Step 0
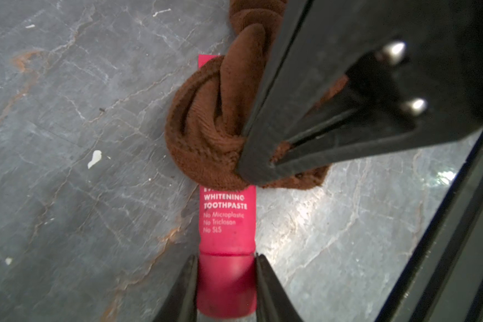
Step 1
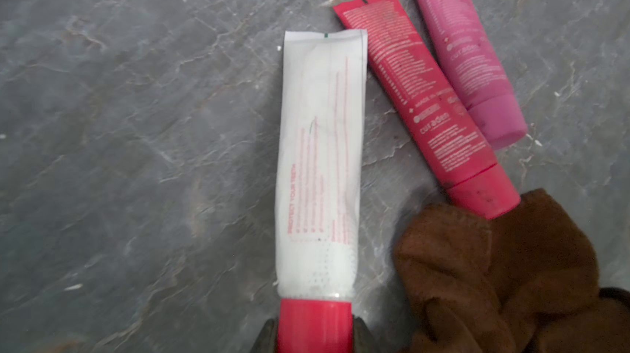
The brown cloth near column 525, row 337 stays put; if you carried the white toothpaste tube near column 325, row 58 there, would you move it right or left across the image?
right
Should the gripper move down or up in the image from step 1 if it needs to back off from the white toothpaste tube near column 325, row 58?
down
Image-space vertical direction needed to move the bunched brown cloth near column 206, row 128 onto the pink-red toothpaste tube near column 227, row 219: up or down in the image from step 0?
down
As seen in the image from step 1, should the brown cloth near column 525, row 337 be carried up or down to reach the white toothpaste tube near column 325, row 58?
up
